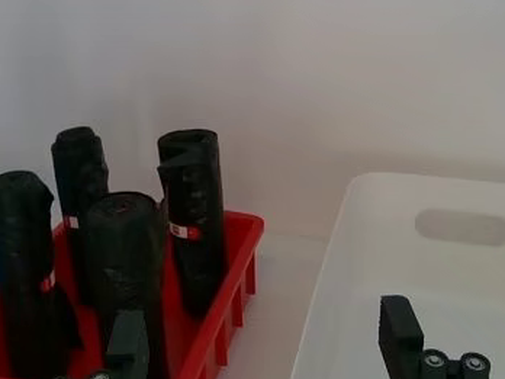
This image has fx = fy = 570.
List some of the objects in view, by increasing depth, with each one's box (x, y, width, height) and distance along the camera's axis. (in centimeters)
1. black plastic bag roll: [158, 129, 68, 189]; 43.2 cm
2. black plastic bag roll: [51, 126, 58, 180]; 45.2 cm

